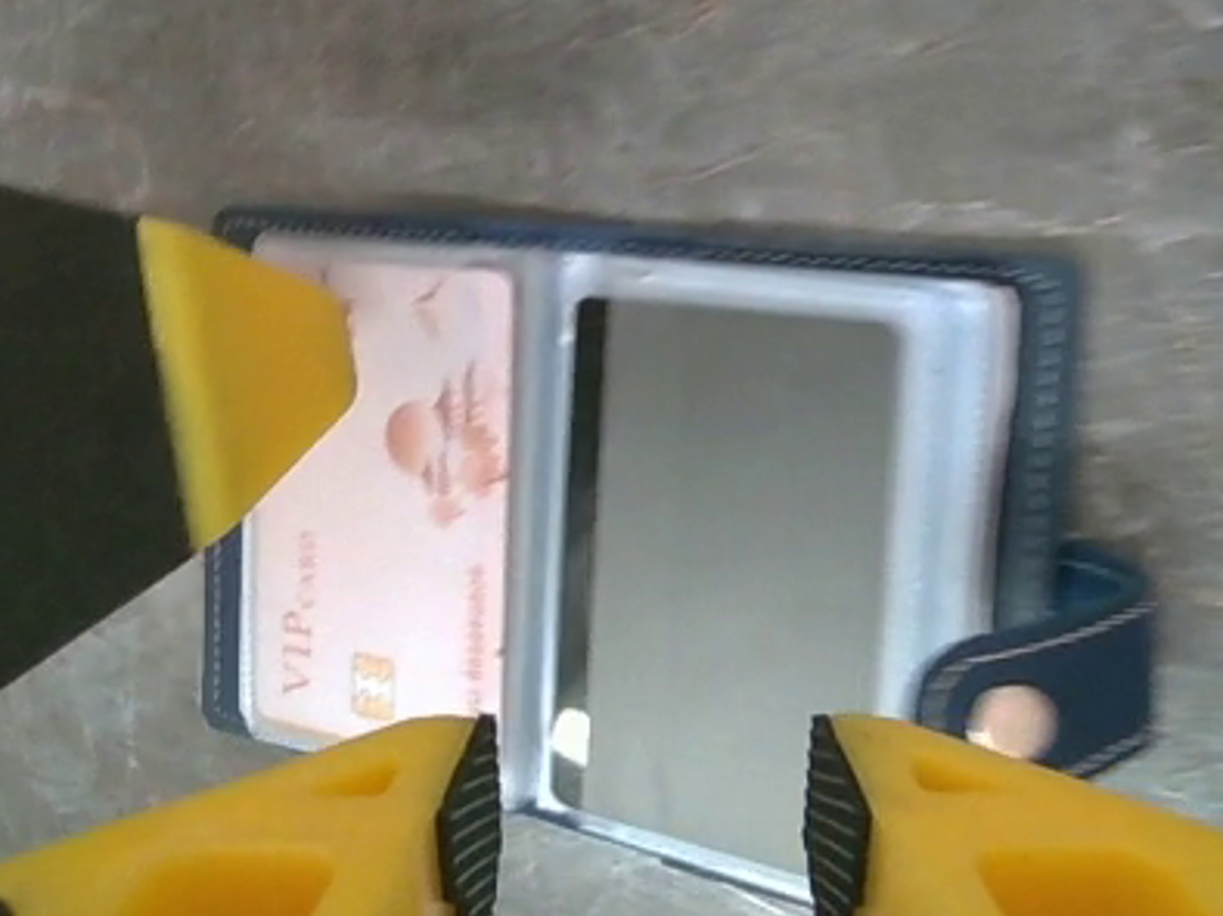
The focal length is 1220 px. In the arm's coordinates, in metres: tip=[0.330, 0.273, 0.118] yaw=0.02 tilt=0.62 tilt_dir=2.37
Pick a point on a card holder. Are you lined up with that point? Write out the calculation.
Card holder: at (653, 492)
Going straight down, the gripper lands at: (933, 540)
Gap right in the picture: about -0.044 m
Gap up in the picture: about 0.004 m
Picture right, in the arm's axes = (cos(yaw), sin(yaw)) = (cos(0.02), sin(0.02)) = (1.000, 0.020)
Picture up, in the arm's axes = (-sin(yaw), cos(yaw)) = (-0.020, 1.000)
Move = gap right * picture right + gap up * picture up = -0.044 * (1.000, 0.020) + 0.004 * (-0.020, 1.000) = (-0.044, 0.003) m
Target = tip + move = (0.330, 0.273) + (-0.044, 0.003) = (0.286, 0.276) m
Distance to move = sqrt((-0.044)^2 + 0.003^2) = 0.044 m
Lined up (within 0.02 m)? 0.044 >= 0.02, so no
